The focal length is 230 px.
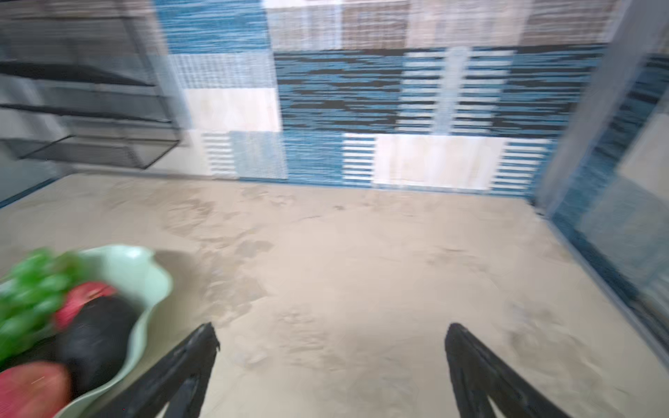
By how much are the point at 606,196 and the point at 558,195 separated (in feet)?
0.300

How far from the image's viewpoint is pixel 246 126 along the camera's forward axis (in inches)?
21.17

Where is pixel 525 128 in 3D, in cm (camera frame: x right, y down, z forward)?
(36.9, -13.9, 44.6)

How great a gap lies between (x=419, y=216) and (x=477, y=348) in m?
0.390

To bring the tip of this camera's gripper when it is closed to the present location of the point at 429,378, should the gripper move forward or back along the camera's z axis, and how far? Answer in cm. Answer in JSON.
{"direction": "forward", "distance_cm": 15.0}

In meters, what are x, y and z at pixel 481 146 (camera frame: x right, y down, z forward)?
(0.305, -0.113, 0.478)

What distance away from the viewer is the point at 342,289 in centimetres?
33.0

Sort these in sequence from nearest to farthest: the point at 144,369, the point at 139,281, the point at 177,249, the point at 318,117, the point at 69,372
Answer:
1. the point at 69,372
2. the point at 144,369
3. the point at 139,281
4. the point at 177,249
5. the point at 318,117

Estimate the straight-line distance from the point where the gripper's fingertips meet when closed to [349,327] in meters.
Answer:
0.215

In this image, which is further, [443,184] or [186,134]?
[186,134]

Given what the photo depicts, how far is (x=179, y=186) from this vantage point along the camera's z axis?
22.20 inches

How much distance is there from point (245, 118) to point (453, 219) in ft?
1.564

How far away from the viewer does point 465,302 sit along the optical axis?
310mm

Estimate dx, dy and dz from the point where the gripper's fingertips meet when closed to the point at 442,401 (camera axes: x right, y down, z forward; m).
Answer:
(0.110, 0.128, 0.135)

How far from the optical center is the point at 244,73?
47.7cm

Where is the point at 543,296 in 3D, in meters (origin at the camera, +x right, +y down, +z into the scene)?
(0.284, 0.114, 0.315)

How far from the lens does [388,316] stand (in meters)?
0.299

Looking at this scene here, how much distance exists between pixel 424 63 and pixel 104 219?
2.227 feet

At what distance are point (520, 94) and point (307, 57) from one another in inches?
15.43

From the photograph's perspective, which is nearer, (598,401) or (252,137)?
(598,401)

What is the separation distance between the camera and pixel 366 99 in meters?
0.468

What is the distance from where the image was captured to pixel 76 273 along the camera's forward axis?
29.5cm

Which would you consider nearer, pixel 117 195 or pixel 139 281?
pixel 139 281

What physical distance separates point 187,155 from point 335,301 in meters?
0.522

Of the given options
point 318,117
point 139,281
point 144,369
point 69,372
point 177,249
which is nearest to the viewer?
point 69,372

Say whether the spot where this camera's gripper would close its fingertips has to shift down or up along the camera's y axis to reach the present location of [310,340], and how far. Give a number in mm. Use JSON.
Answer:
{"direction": "down", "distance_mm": 98}

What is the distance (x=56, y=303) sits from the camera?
0.869ft
